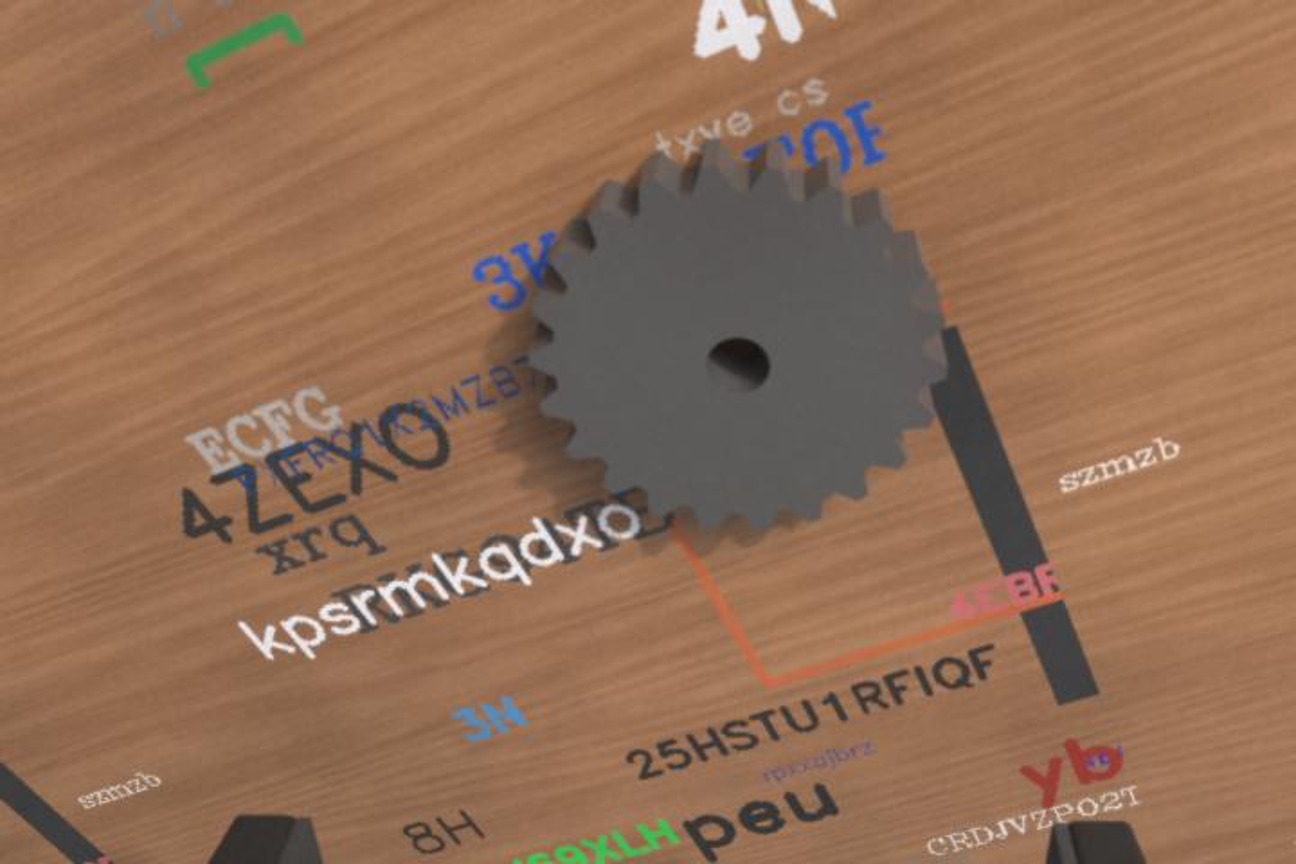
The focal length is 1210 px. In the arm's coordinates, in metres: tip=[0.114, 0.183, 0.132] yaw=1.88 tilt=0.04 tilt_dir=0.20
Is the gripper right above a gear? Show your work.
Gear: at (758, 285)
Going straight down, the gripper lands at: (709, 528)
Error right in the picture: about 0.007 m
Error up in the picture: about 0.046 m
Picture right, in the arm's axes = (cos(yaw), sin(yaw)) = (cos(1.88), sin(1.88)) = (-0.304, 0.953)
Picture up, in the arm's axes = (-sin(yaw), cos(yaw)) = (-0.953, -0.304)
Move = error right * picture right + error up * picture up = 0.007 * (-0.304, 0.953) + 0.046 * (-0.953, -0.304) = (-0.046, -0.007) m
Target = tip + move = (0.114, 0.183) + (-0.046, -0.007) = (0.068, 0.176) m
Length of the move = sqrt((-0.046)^2 + (-0.007)^2) = 0.047 m
Lined up (within 0.02 m)? 0.047 >= 0.02, so no
